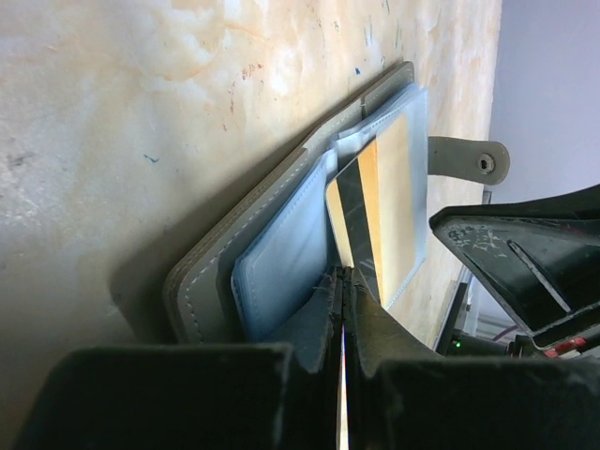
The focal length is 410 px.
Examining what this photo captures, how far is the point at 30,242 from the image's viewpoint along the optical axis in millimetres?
64

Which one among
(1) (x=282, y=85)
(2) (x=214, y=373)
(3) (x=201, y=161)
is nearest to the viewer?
(2) (x=214, y=373)

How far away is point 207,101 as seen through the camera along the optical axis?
0.291 ft

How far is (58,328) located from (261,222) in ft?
0.152

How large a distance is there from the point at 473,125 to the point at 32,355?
16.09 inches

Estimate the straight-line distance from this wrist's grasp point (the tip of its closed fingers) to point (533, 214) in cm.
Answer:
10.2

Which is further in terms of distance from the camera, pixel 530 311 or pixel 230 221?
pixel 530 311

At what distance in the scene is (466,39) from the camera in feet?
0.976

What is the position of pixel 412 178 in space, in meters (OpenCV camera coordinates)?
(0.053, -0.022, 0.183)

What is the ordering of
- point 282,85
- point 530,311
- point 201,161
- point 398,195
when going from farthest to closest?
point 530,311 → point 398,195 → point 282,85 → point 201,161

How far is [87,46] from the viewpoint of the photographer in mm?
66

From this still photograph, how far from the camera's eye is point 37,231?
0.064 metres

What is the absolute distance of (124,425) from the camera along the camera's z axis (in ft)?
0.102

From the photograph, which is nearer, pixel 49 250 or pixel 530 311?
pixel 49 250

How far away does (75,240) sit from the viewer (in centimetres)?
7.0

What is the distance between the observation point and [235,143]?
99 mm

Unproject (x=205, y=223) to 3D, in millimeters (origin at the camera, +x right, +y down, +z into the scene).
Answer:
(-21, 0, 94)

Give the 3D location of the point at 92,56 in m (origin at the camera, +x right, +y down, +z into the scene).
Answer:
(-0.032, -0.026, 0.067)

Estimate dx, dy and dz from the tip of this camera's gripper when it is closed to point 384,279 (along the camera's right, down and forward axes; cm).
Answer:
(2.1, 0.5, 2.7)

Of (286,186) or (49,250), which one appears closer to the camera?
(49,250)

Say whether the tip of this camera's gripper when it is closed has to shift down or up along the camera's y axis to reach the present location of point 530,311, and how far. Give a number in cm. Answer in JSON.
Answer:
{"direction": "down", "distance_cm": 2.6}

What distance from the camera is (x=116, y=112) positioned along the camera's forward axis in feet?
0.236

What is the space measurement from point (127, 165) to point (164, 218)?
0.013 m

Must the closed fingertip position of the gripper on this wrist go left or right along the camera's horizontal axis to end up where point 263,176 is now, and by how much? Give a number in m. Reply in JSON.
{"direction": "left", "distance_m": 0.026}

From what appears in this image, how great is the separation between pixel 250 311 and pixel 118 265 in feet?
0.102

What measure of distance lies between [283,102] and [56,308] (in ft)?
0.237

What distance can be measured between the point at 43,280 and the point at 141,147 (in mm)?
27
